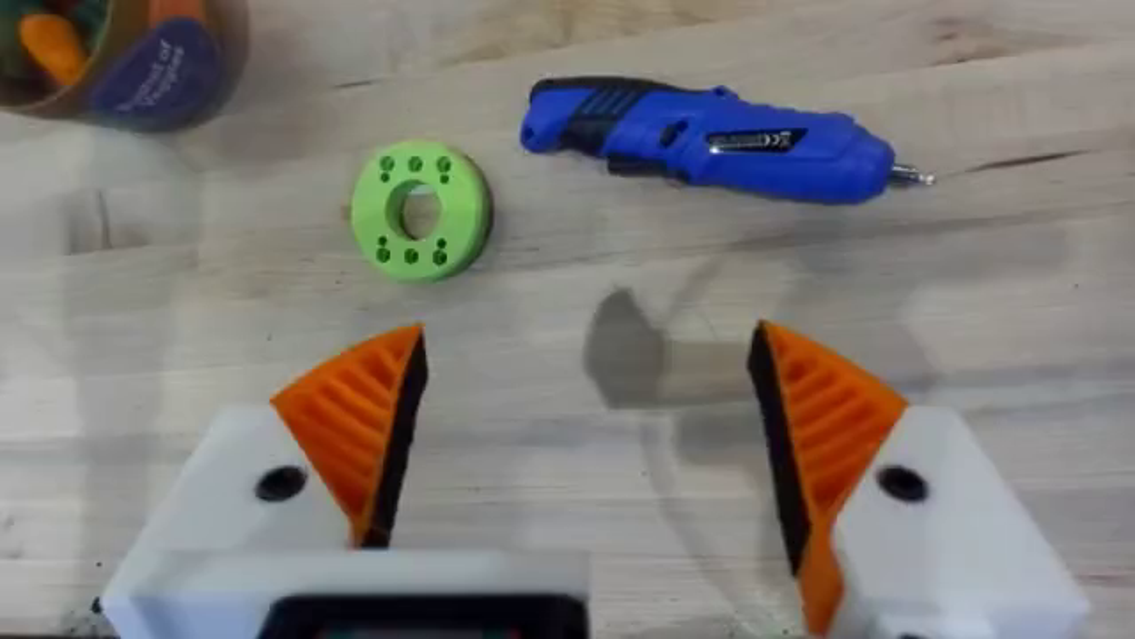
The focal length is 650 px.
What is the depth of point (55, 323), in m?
0.489
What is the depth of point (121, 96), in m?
0.389
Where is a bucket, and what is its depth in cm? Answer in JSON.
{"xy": [148, 86], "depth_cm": 39.9}
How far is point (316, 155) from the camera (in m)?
0.439
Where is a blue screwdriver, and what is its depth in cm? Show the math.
Position in the image: (706, 139)
Edge pixels: (529, 111), (900, 163)
Size in pixels = sqrt((900 - 529)**2 + (163 - 111)**2) = 375 px
Real size ~ 20.1 cm
Depth = focal length * real size / size in pixels = 650 * 20.1 / 375 = 34.8 cm
